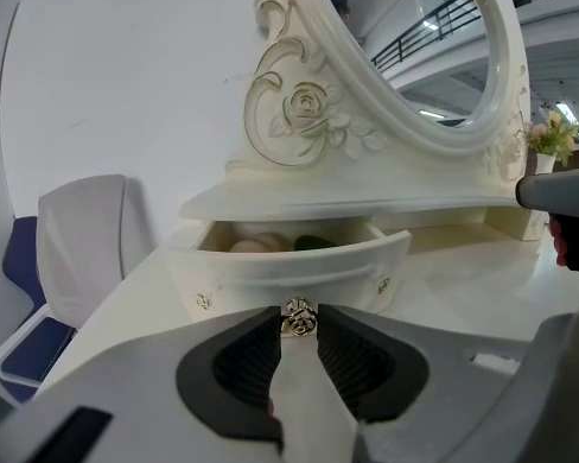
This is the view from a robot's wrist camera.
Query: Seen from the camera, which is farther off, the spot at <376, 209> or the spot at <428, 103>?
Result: My answer is the spot at <428, 103>.
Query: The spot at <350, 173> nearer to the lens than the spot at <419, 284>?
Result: no
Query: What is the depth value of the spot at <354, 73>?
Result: The spot at <354, 73> sits about 7.0 inches away.
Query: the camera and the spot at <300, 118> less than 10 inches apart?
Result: yes
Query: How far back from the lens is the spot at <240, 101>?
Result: I'd estimate 9.2 inches.
